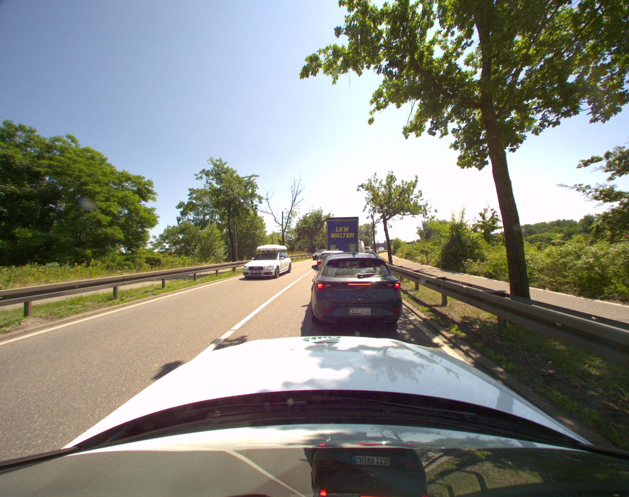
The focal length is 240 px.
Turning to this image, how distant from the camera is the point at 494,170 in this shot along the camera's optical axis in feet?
14.6

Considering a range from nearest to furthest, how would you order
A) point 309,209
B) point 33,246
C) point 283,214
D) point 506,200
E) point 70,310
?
point 506,200 → point 70,310 → point 33,246 → point 283,214 → point 309,209

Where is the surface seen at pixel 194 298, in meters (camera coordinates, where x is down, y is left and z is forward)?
(1.59, 3.89, 7.34)

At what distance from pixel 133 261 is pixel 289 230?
590 inches

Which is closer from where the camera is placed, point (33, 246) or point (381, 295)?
point (381, 295)

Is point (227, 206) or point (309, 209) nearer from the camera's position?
point (227, 206)

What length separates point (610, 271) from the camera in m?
6.43

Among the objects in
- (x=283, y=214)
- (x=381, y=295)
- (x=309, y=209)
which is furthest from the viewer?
(x=309, y=209)

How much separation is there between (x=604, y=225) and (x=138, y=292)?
18.7 metres

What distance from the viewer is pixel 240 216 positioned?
16.8 metres

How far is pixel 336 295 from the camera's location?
3954 mm

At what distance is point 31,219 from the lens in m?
16.0

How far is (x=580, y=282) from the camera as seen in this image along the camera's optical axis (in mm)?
6180

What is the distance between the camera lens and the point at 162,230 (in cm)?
2986

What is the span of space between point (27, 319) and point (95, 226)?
59.9 feet

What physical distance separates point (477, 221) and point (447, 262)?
806 centimetres

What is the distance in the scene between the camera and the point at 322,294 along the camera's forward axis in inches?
157

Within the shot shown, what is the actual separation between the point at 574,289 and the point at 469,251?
265 inches

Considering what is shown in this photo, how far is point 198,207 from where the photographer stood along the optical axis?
134ft

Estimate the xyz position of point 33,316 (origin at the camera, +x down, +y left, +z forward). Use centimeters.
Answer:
(145, 607, 501)

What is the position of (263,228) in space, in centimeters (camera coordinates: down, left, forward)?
(-235, 724, 3088)

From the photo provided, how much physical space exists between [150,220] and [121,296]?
17.3m

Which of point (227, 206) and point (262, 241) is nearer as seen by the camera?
point (227, 206)
